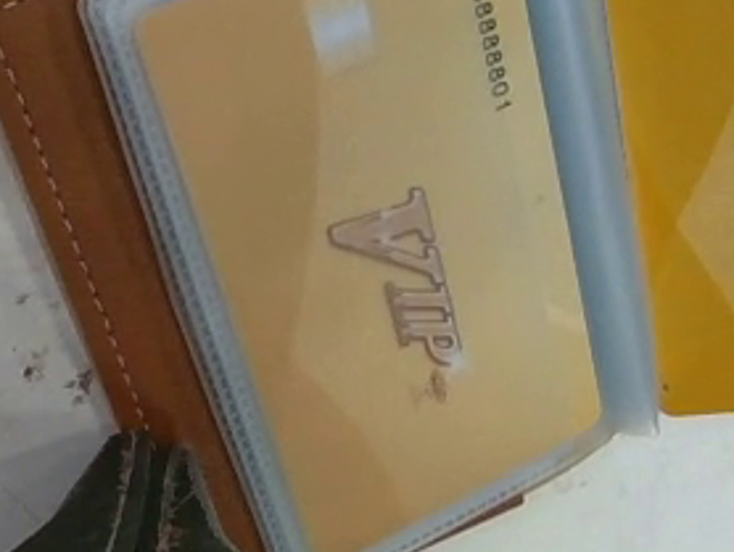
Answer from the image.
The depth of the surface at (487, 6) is 14.5 cm.
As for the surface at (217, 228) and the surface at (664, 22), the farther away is the surface at (664, 22).
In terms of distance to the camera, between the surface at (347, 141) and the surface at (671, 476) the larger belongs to the surface at (671, 476).
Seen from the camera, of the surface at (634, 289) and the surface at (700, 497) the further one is the surface at (700, 497).
